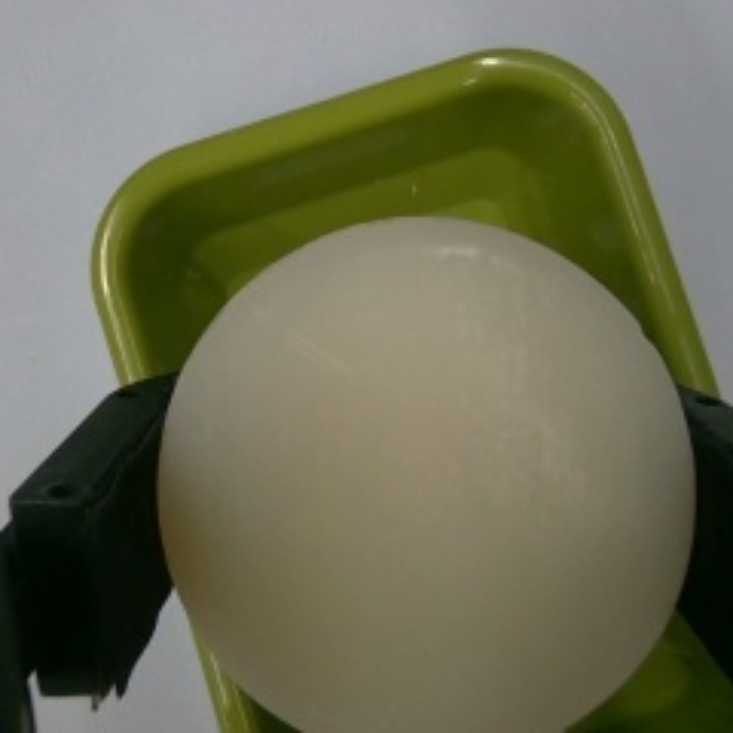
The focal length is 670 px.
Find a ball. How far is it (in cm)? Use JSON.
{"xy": [426, 468], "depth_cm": 7.0}
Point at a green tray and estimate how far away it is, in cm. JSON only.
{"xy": [487, 142], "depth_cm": 12.3}
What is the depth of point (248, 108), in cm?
14.6
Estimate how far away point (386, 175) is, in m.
0.125
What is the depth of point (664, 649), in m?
0.122
